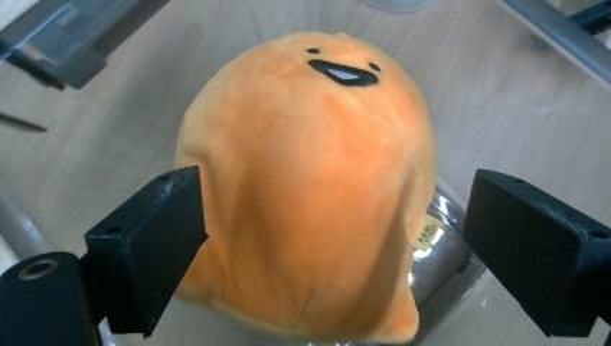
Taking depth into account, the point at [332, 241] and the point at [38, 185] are 0.239 metres apart.
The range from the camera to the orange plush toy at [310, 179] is 0.109 metres.
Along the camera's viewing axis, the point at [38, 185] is 0.229 metres out.
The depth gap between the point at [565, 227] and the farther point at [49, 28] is 0.058 metres.
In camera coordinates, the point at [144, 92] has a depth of 0.236 metres.
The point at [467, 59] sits 0.227 metres from the camera.
